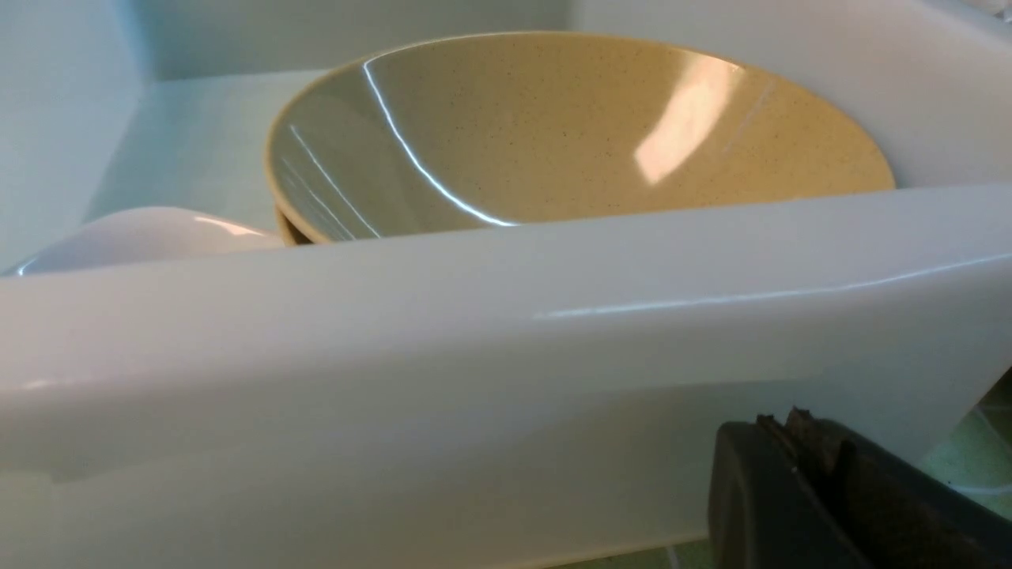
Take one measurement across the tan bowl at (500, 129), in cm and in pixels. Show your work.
Real size ≈ 21.3 cm
Opposite edges: (267, 151), (823, 100)
Size in pixels = sqrt((823 - 267)^2 + (151 - 100)^2) = 558 px
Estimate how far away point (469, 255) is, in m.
0.124
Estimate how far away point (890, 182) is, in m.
0.230
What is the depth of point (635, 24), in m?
0.462
